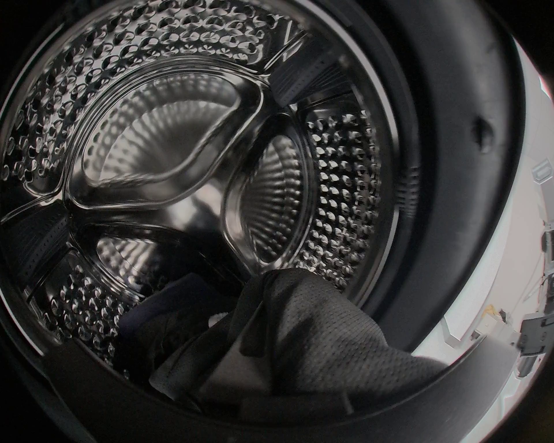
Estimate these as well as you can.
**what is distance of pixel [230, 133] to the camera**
Estimated at 0.21 m.

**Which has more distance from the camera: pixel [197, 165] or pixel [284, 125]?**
That's pixel [284, 125].

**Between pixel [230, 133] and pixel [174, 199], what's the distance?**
Looks like 0.13 m.

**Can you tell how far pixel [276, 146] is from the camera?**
Approximately 0.28 m.

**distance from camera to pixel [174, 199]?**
It's roughly 0.19 m from the lens.

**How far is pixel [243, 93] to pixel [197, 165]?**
Roughly 0.16 m in a straight line.

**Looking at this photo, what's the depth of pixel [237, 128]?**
Maybe 0.21 m.

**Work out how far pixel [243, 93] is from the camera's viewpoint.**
It's 0.21 m away.

